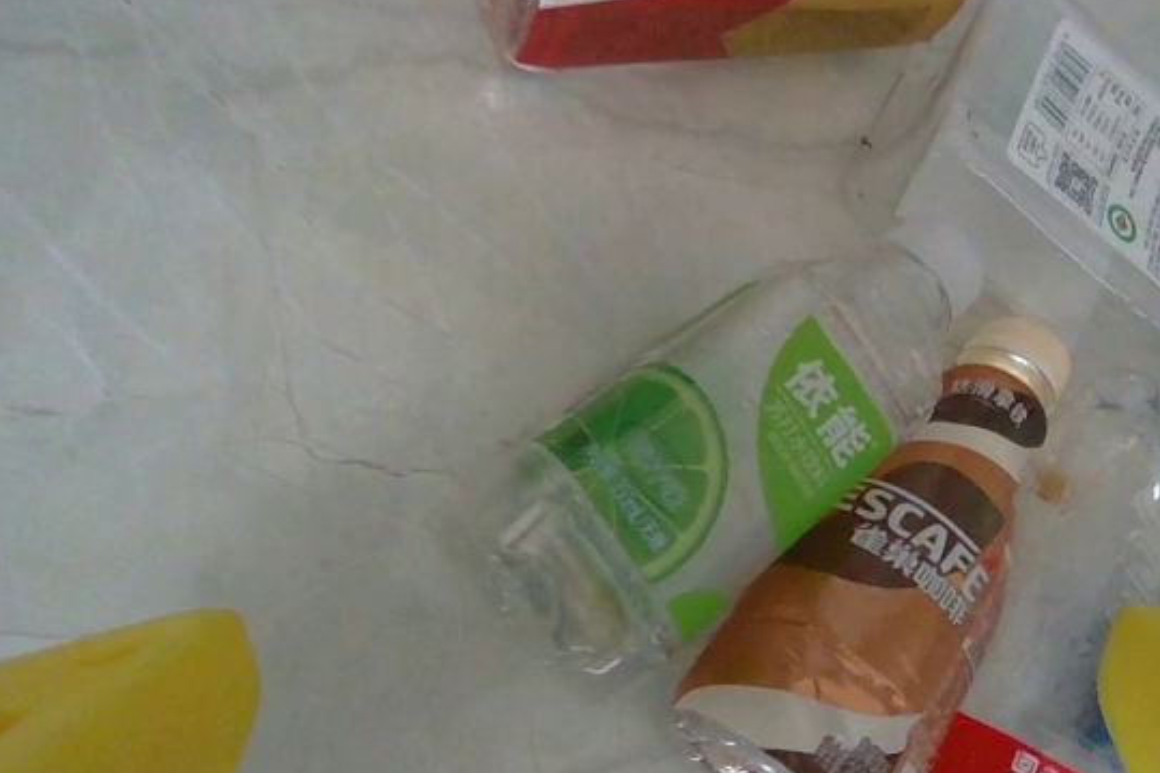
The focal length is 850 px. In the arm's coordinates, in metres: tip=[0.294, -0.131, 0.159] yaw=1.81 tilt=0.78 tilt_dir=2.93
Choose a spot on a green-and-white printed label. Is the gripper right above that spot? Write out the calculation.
Green-and-white printed label: pixel (704, 492)
Spot straight below the gripper: (462, 588)
Offset right in the image ≈ 0.041 m
Offset up in the image ≈ 0.022 m
Image right, in the arm's axes = (cos(yaw), sin(yaw)) = (cos(1.81), sin(1.81)) = (-0.237, 0.972)
Image up, in the arm's axes = (-sin(yaw), cos(yaw)) = (-0.972, -0.237)
Move = offset right × image right + offset up × image up = 0.041 × (-0.237, 0.972) + 0.022 × (-0.972, -0.237) = (-0.031, 0.035) m
Target = tip + move = (0.294, -0.131) + (-0.031, 0.035) = (0.263, -0.096) m
Length of the move = √((-0.031)² + 0.035²) = 0.047 m
Lined up (within 0.02 m)? 0.047 ≥ 0.02, so no
